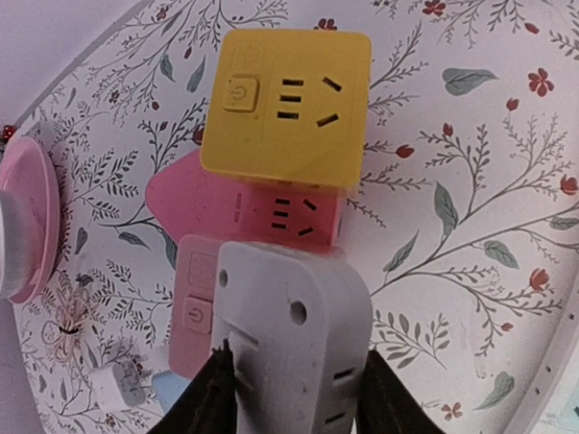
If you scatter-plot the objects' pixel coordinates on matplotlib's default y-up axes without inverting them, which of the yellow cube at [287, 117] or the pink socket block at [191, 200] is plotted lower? The yellow cube.
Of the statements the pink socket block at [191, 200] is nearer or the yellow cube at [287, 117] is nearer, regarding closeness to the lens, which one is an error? The pink socket block is nearer.
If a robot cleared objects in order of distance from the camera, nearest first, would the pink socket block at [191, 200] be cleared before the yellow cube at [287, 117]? No.
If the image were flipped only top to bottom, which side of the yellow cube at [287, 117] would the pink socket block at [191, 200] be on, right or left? Left.
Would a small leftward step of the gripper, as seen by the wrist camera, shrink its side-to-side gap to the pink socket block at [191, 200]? Yes.
